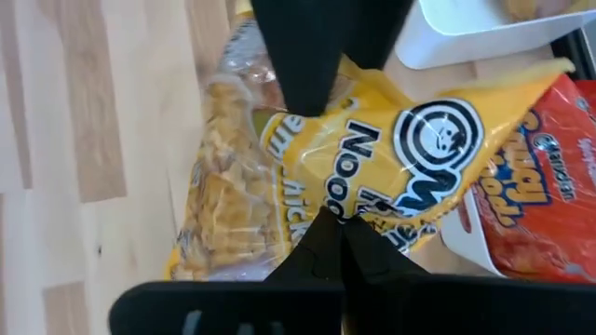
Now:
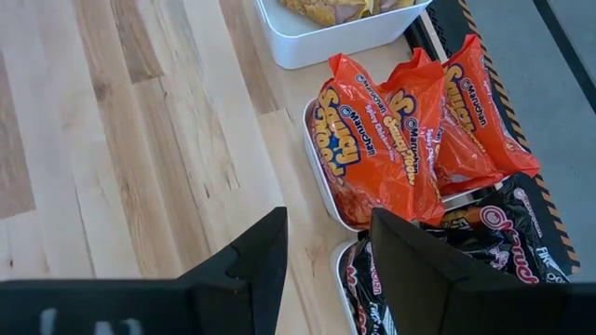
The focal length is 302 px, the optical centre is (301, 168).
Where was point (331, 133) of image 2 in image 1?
[505, 162]
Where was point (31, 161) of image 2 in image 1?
[125, 141]
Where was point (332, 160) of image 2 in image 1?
[501, 195]
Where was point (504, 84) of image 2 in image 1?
hidden
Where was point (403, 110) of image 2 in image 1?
out of view
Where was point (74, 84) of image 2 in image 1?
[176, 59]
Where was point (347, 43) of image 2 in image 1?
[495, 47]
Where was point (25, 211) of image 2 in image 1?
[116, 197]
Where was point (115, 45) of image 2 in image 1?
[222, 19]
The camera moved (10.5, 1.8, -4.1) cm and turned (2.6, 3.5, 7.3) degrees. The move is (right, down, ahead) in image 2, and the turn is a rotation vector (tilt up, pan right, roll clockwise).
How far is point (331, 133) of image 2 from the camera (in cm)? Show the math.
Same point in image 1: (505, 162)
Lens distortion: small
Without the rotation = (505, 162) rotated by (-2.6, -3.5, -7.3) degrees = (477, 152)
Parallax in x = 477 - 331 = 146 px
Pixels from centre = 477 - 301 = 176 px
Depth = (focal length * move right - pixels from centre * move ahead) / parallax = (302 * 10.5 - 176 * (-4.1)) / 146 = (3171 - (-721.6)) / 146 = 3892.6 / 146 = 26.7 cm
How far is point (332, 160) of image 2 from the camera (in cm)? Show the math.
Same point in image 1: (501, 195)
Lens distortion: small
Without the rotation = (501, 195) rotated by (-2.6, -3.5, -7.3) degrees = (479, 184)
Parallax in x = 479 - 332 = 147 px
Pixels from centre = 479 - 301 = 178 px
Depth = (focal length * move right - pixels from centre * move ahead) / parallax = (302 * 10.5 - 178 * (-4.1)) / 147 = (3171 - (-729.8)) / 147 = 3900.8 / 147 = 26.5 cm
